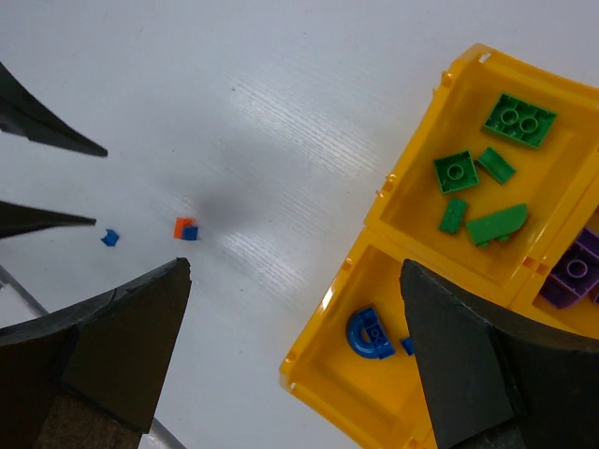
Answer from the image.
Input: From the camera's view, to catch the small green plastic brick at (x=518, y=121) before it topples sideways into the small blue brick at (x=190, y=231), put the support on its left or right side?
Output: left
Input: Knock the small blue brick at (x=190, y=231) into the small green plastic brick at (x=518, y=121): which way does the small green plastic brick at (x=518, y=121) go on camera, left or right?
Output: right
